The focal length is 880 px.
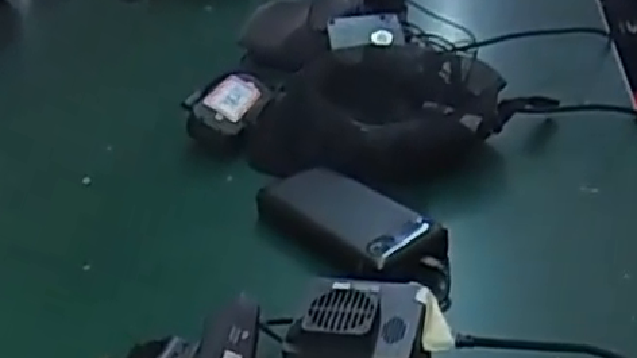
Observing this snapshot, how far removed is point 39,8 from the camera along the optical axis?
4.194 feet

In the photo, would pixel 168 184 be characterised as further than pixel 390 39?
No

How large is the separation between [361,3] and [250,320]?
487 mm

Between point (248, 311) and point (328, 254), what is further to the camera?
point (328, 254)

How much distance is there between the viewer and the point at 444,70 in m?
0.88

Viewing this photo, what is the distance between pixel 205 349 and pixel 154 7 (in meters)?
0.74

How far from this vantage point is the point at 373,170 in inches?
27.98

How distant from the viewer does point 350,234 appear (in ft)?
2.11

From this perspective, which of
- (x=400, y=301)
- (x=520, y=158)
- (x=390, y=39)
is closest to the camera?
(x=400, y=301)

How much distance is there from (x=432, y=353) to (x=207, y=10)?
2.352 ft

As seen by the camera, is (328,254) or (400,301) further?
(328,254)

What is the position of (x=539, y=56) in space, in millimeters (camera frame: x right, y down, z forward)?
(243, -135, 946)

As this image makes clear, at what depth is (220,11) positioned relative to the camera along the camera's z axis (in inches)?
44.93

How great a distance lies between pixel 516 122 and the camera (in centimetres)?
79.2

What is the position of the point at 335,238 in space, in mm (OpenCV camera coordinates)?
(13, 44, 648)

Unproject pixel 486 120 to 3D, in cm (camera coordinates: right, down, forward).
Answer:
(15.6, -5.4, 80.0)

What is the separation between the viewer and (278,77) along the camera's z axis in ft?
2.96

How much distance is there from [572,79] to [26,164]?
58.7 centimetres

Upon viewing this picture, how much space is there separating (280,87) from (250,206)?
0.21 meters

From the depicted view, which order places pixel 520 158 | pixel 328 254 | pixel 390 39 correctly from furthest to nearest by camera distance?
pixel 390 39 > pixel 520 158 > pixel 328 254

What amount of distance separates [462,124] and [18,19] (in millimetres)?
731

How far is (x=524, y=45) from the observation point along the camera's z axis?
3.009ft

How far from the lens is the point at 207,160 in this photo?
32.00 inches
